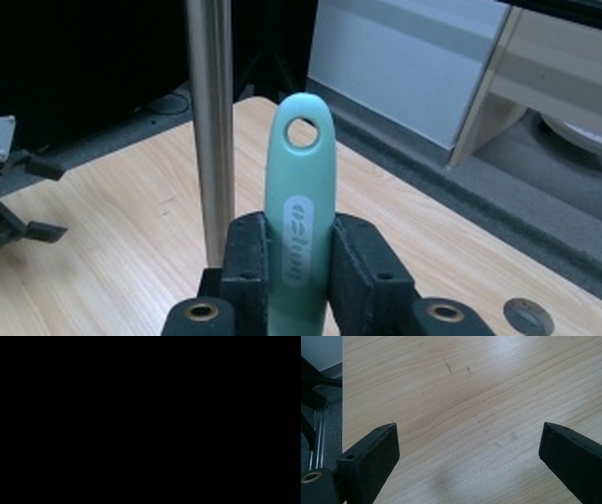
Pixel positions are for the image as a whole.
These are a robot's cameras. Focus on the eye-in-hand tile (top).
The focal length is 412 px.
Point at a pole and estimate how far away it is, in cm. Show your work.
Pixel: (211, 127)
Edge pixels: (195, 131), (231, 130)
Size in the image = √((231 − 195)² + (131 − 130)²) = 36 px
Physical size ≈ 1.6 cm
Distance = focal length × physical size / size in the image = 412 × 1.6 / 36 = 18.3 cm
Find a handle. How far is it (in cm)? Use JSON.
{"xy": [298, 250], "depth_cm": 10.1}
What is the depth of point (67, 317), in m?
0.421
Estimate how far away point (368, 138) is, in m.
1.669
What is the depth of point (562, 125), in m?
1.559
